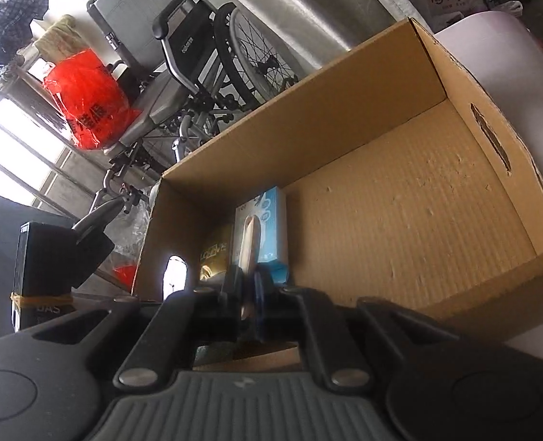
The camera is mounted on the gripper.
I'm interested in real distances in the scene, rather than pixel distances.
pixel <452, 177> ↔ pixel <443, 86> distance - 4.7 inches
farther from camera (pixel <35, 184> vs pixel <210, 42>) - pixel <35, 184>
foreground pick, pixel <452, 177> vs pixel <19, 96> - pixel <452, 177>
